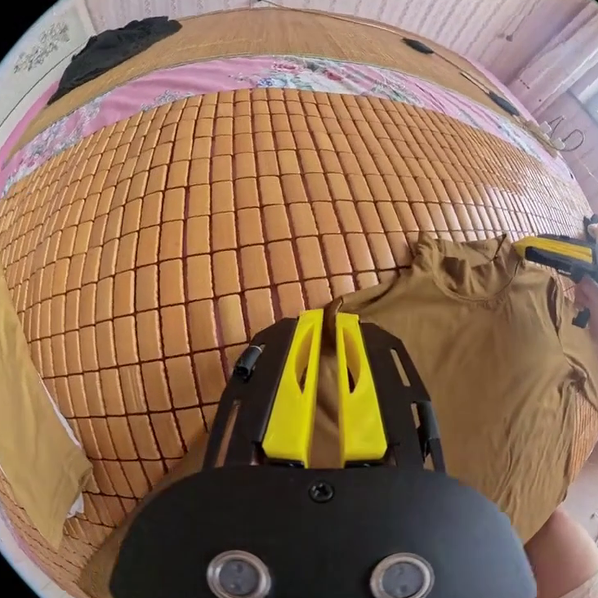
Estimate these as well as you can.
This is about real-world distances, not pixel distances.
How far would I have to move to get from the point at (465, 255) to the point at (177, 252) in a straight line? 35.3 centimetres.
Please tell me whether the brown shirt at (458, 368) or the point at (192, 409) is farther from the camera. The brown shirt at (458, 368).
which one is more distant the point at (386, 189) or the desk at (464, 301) I can't see the desk here.
Is distance camera to the bamboo mat at (205, 213) smaller than 60 centimetres? (yes/no) Yes.
What's the depth of the point at (513, 153) in this frame? 40.3 centimetres.
